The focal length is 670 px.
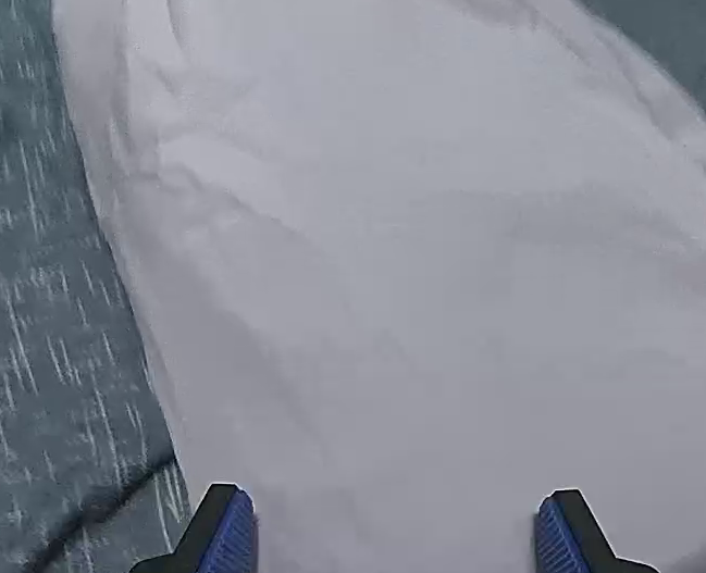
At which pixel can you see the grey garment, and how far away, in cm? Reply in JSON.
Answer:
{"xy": [392, 234], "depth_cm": 15.7}

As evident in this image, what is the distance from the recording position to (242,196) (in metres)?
0.161

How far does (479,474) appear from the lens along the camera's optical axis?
4.95 inches

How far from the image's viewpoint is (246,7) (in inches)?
7.84

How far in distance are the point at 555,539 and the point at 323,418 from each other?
5.2 cm

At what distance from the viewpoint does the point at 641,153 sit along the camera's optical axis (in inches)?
7.46

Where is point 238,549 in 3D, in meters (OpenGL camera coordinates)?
(-0.020, -0.045, -0.106)

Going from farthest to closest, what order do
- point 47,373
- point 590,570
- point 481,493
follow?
point 47,373
point 481,493
point 590,570

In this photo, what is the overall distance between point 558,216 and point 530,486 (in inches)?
2.92

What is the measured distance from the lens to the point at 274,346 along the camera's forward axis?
140 mm

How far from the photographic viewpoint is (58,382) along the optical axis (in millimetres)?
177

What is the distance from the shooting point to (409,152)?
0.173 m

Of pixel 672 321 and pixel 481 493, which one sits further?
pixel 672 321

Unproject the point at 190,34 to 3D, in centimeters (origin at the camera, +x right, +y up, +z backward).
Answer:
(-5.1, 7.8, -19.1)

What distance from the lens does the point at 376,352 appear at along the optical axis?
0.459 feet

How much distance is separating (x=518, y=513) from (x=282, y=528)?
0.046 metres

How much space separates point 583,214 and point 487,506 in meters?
0.086

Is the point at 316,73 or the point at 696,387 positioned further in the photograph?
the point at 316,73
